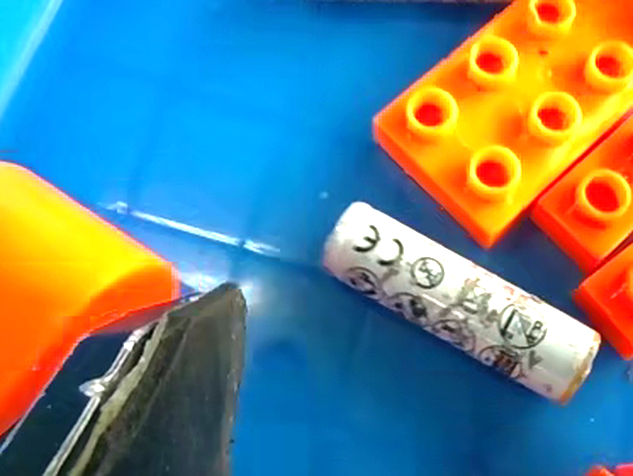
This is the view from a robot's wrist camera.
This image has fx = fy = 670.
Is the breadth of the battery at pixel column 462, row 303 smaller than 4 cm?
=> Yes
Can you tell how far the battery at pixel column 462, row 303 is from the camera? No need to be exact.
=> Approximately 12 cm
